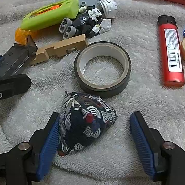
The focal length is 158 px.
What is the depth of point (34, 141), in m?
0.079
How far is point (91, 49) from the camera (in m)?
0.139
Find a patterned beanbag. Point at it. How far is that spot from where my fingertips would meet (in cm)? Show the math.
Where the fingertips would meet: at (98, 118), depth: about 12.9 cm
Patterned beanbag: at (85, 120), depth: about 9.3 cm
Ahead = object depth - fingertip depth = 9.3 - 12.9 = -3.6 cm
Right of the fingertips: about -0.8 cm
Down from the fingertips: about -0.9 cm
Total distance = sqrt(ahead^2 + right^2 + down^2) = sqrt((-3.6)^2 + (-0.8)^2 + (-0.9)^2) = 3.8 cm
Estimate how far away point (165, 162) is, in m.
0.065
